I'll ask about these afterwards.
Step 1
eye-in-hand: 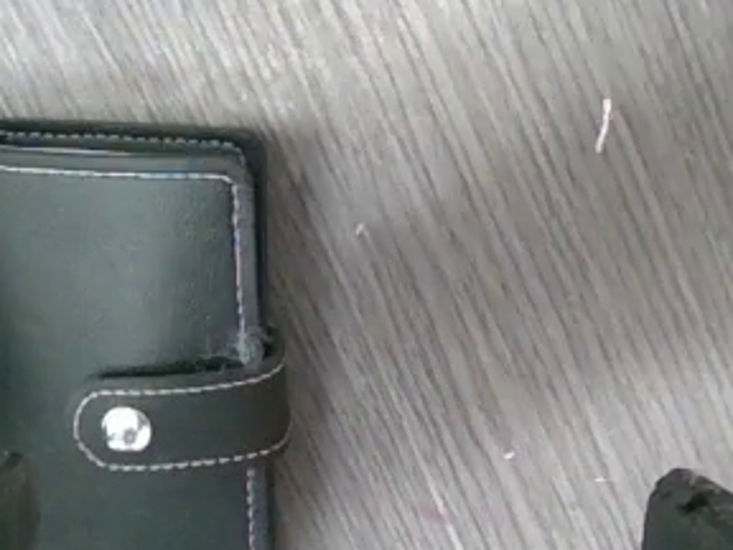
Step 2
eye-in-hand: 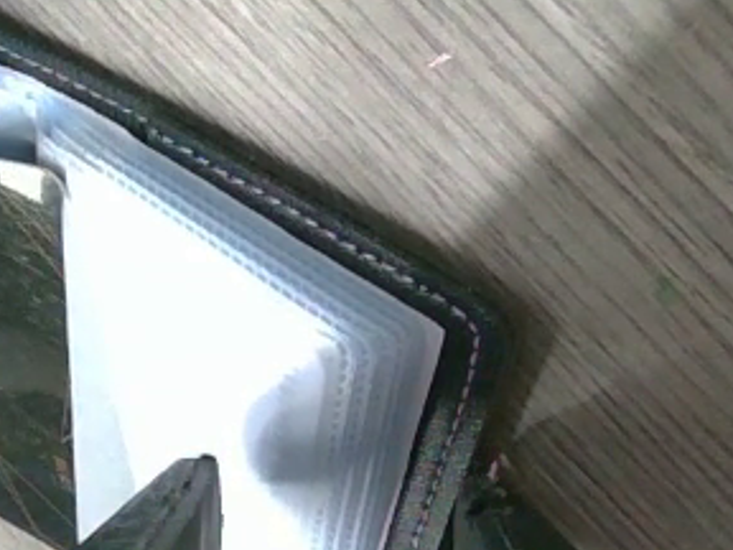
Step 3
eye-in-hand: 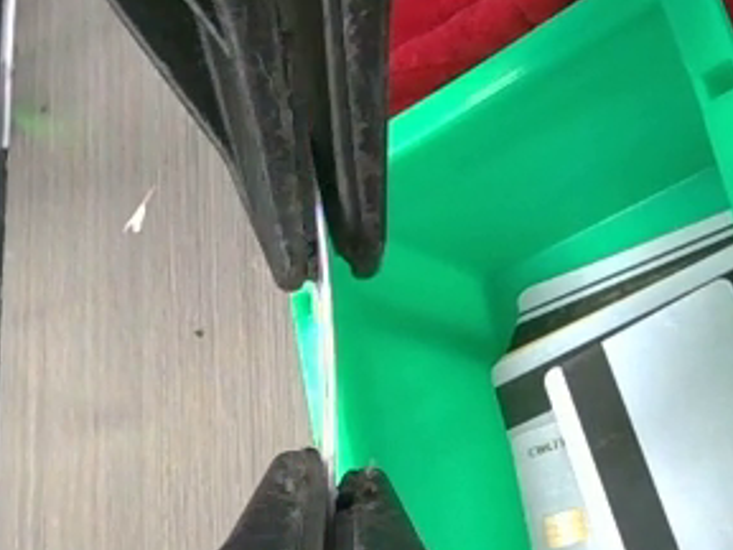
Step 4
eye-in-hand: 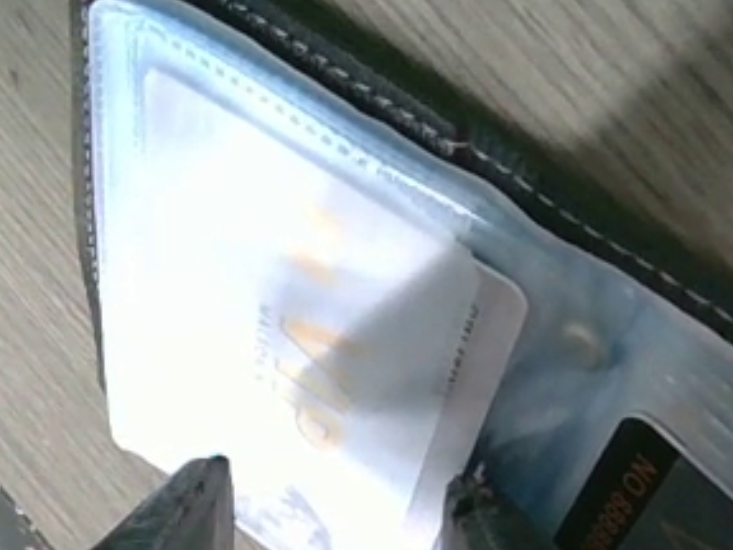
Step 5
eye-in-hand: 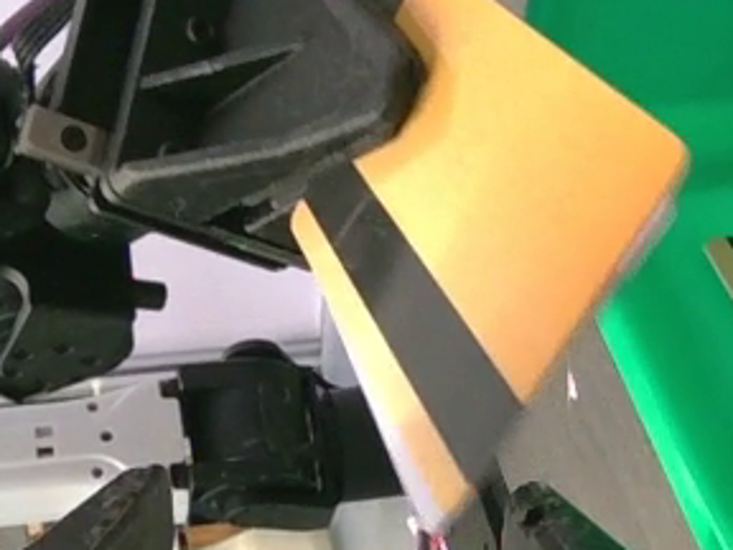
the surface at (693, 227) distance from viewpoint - 23 cm
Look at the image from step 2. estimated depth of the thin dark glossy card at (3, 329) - 18 cm
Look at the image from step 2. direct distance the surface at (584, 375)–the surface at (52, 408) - 9 cm
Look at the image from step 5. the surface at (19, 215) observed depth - 32 cm
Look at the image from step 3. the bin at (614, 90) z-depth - 26 cm
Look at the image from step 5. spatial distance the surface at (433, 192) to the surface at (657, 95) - 11 cm
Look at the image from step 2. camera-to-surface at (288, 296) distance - 13 cm
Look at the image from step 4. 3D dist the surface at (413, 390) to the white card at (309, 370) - 2 cm
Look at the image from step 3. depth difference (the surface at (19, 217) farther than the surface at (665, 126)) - 25 cm
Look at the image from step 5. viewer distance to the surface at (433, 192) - 16 cm
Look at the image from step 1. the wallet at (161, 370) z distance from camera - 21 cm
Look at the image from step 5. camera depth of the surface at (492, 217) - 15 cm
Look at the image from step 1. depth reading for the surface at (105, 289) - 21 cm
